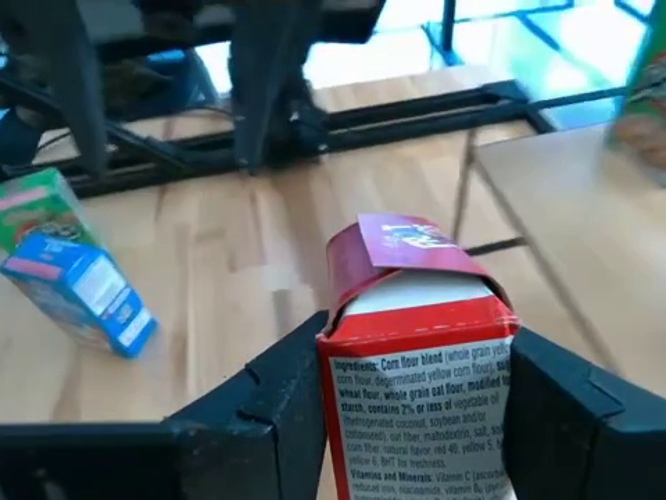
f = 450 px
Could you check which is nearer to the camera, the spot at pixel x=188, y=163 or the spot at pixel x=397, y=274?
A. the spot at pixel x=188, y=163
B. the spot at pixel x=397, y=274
B
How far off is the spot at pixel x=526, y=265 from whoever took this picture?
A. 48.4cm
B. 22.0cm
A
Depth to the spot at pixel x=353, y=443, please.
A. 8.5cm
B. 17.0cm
A
